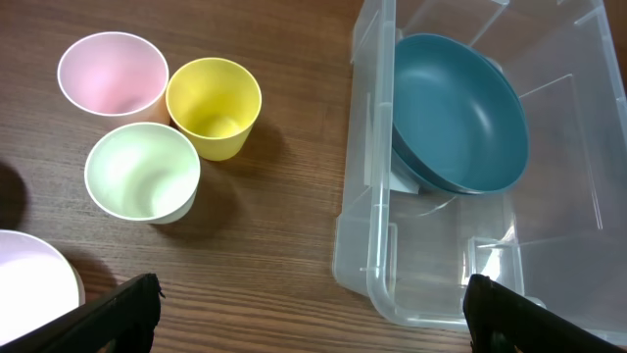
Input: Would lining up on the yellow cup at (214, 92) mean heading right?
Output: no
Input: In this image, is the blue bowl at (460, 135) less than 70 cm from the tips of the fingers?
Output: yes
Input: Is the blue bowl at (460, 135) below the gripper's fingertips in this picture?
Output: no
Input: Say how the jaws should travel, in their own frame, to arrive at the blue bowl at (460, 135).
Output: 18.8 cm to the right; 5.9 cm down; 31.9 cm forward
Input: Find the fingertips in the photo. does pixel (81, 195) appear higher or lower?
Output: higher
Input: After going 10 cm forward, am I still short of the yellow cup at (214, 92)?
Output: yes
